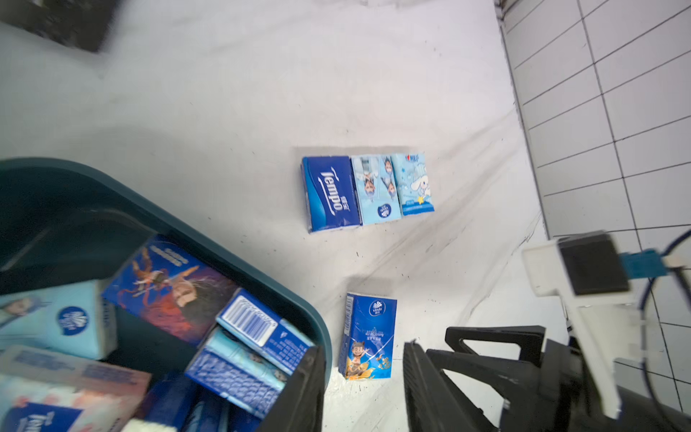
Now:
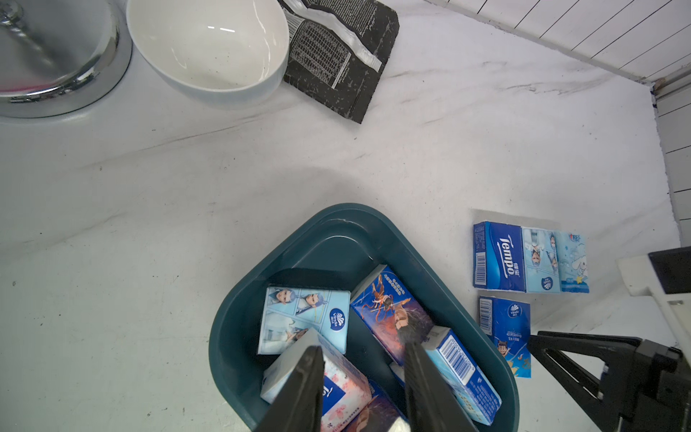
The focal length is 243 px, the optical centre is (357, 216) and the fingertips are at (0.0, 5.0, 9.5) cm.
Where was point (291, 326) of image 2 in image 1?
out of view
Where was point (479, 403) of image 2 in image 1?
[283, 359]
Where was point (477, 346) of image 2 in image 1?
[279, 298]
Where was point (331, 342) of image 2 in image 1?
[65, 352]
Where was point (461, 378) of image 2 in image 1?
[256, 340]
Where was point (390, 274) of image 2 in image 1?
[162, 243]
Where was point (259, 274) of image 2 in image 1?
out of view
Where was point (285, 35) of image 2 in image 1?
out of view
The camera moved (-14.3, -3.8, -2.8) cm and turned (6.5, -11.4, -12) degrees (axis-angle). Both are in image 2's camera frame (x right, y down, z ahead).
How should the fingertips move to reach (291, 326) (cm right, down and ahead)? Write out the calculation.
Match in image 1: out of view, so can't triangulate
Depth ≈ 20.1 cm
Right of the camera ≈ -5.5 cm
Down from the camera ≈ 8.5 cm
From the fingertips = (right, down, depth) − fingertips = (-5.5, 8.5, 20.1) − (0.0, 5.0, 9.5) = (-5.5, 3.5, 10.6) cm
Between the fingers? no
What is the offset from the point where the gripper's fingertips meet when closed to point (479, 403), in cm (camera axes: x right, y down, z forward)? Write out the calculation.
Match in image 1: (283, 359)
Lens distortion: small
Corrected for the turn = (283, 359) rotated by (-6.5, 11.4, 12) degrees = (299, 375)
Parallax in x = 299 − 479 = -180 px
Pixels from centre = 299 − 357 = -58 px
Depth = (focal length × move right − pixels from centre × move ahead) ÷ parallax = (243 × (-14.3) − (-58) × (-2.8)) ÷ (-180) = (-3474.9 − 162.4) ÷ (-180) = -3637.3 ÷ (-180) = 20.2 cm
Right of the camera ≈ 10.1 cm
Down from the camera ≈ 14.5 cm
From the fingertips = (right, down, depth) − fingertips = (10.1, 14.5, 20.2) − (0.0, 5.0, 9.5) = (10.1, 9.5, 10.7) cm
Between the fingers? no
